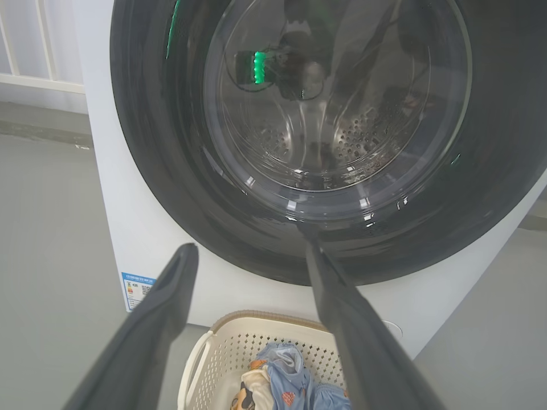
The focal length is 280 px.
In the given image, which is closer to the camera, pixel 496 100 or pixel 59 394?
pixel 496 100

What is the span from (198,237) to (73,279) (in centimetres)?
44.6

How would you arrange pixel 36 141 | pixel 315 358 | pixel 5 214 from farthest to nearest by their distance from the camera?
pixel 36 141 > pixel 5 214 > pixel 315 358

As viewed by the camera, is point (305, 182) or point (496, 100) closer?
point (496, 100)

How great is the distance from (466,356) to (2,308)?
1002mm

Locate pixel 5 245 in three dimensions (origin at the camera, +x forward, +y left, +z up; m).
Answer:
(0.676, 0.697, -0.103)

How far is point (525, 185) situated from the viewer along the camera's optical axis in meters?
0.31

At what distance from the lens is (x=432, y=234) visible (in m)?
0.36

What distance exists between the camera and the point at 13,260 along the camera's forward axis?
2.099 feet

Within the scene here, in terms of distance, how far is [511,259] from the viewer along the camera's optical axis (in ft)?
3.21

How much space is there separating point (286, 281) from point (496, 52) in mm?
353

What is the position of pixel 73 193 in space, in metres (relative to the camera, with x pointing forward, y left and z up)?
(0.924, 0.682, 0.038)

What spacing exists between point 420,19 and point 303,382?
0.50 m

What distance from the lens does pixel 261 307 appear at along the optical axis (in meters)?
0.50

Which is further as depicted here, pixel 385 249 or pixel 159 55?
pixel 385 249

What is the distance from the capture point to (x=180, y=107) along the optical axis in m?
0.33

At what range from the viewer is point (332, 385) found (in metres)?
0.46

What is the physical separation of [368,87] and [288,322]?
36.8cm

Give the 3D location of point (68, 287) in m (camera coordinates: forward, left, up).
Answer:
(0.600, 0.464, -0.188)

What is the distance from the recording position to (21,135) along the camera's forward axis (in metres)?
1.23

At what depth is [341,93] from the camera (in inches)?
14.02

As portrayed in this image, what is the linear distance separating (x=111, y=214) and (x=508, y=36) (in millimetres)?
523

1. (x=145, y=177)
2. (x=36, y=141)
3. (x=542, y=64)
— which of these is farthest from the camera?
(x=36, y=141)
